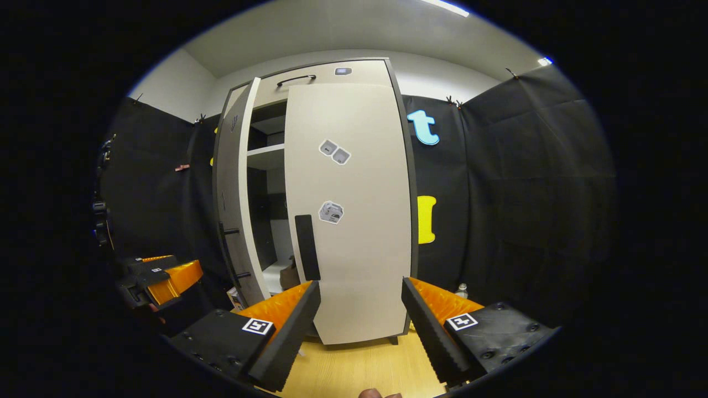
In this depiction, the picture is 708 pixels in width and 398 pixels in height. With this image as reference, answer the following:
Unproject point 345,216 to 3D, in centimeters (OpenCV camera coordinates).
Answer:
(-2.0, 3.2, 36.5)

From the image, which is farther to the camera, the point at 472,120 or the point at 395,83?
the point at 472,120

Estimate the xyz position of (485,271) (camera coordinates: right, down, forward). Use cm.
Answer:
(86.6, 50.9, 84.9)

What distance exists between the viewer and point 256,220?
1.958ft

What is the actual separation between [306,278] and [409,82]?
1.60m

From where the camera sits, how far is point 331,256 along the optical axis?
1.199 feet

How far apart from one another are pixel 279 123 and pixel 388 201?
0.54m

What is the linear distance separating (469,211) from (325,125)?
1.16 metres

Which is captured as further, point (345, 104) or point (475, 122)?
point (475, 122)

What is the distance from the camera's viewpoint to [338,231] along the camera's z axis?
14.34 inches

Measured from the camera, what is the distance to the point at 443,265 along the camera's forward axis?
1.08 metres

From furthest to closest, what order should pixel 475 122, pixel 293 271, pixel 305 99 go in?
pixel 475 122 → pixel 293 271 → pixel 305 99

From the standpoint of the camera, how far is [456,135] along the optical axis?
1.05 metres

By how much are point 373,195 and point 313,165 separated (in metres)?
0.14

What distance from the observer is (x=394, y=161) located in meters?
0.37

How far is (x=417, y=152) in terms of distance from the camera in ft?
3.45

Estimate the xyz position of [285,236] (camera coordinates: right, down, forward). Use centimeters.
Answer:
(-30.0, 16.3, 70.6)

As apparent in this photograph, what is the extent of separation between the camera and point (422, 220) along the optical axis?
1066 mm

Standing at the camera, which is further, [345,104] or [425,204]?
[425,204]

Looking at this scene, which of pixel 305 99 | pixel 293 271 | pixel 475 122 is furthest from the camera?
pixel 475 122

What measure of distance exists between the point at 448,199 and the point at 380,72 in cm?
97.0

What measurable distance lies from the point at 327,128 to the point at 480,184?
3.548 feet

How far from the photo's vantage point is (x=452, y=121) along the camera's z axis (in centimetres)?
105.5
